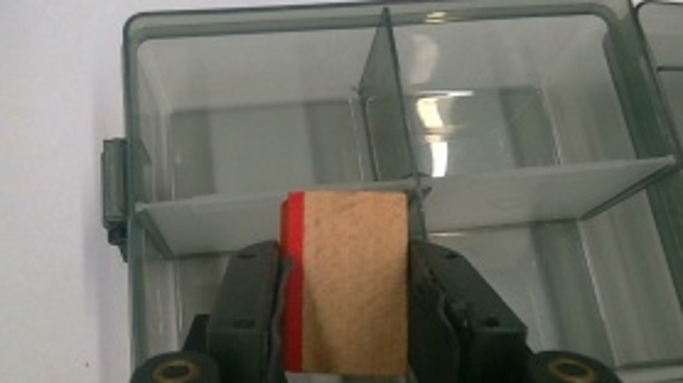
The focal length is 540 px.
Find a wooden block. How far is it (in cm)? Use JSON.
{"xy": [345, 227], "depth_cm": 8.8}
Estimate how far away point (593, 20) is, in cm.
14.2
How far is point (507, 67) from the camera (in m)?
0.161
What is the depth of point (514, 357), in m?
0.070
